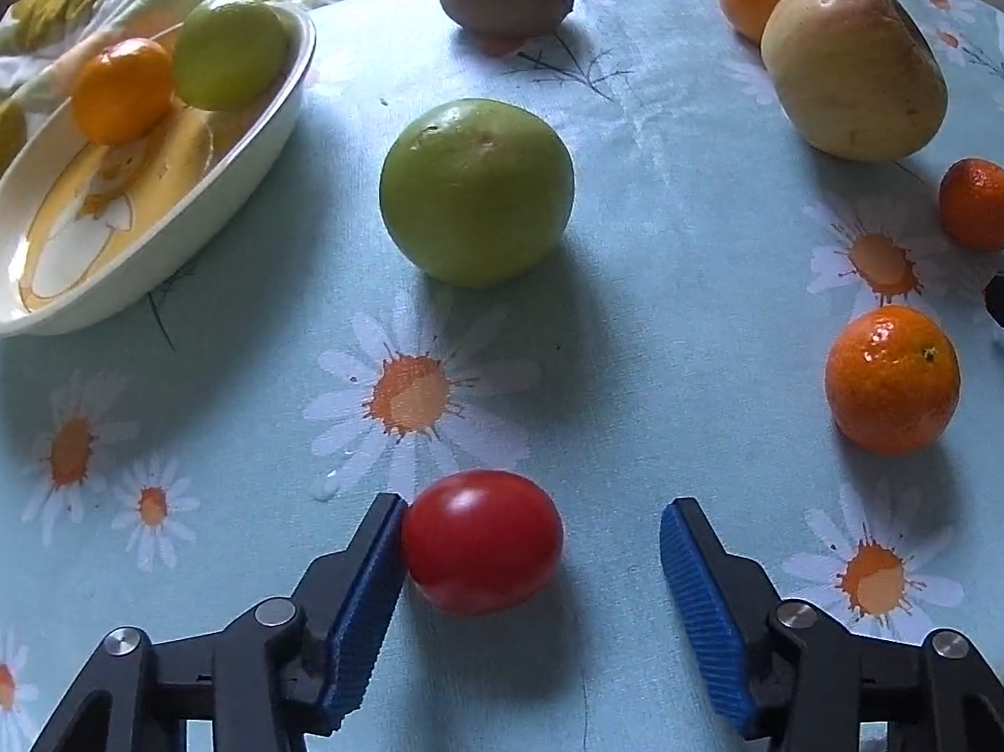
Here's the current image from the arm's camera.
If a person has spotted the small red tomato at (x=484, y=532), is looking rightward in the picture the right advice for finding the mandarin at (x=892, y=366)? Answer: Yes.
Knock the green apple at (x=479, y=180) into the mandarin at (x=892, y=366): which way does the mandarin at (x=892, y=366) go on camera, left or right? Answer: Right.
